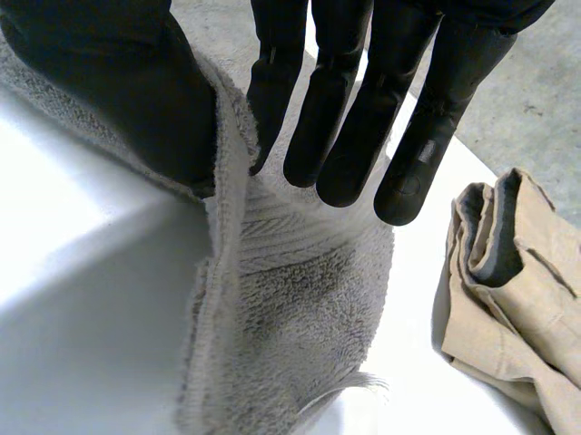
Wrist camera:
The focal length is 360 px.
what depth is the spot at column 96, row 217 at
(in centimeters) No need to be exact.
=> around 16 cm
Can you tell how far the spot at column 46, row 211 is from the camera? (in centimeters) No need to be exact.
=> around 15 cm
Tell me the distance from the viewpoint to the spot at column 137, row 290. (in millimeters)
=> around 152 mm
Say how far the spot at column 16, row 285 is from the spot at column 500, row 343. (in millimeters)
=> around 252 mm
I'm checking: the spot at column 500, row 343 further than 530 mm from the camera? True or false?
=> false
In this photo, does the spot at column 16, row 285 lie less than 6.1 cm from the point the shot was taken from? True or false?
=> false
